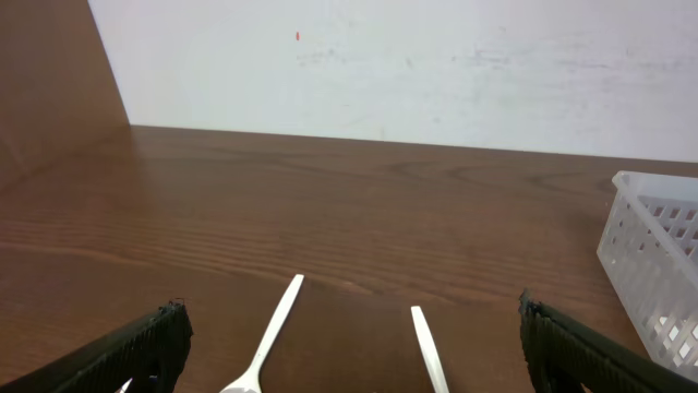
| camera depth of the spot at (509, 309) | 0.307 meters |
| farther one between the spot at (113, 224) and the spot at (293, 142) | the spot at (293, 142) |
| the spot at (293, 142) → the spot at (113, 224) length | 0.299 meters |
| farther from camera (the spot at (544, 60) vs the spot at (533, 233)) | the spot at (544, 60) |
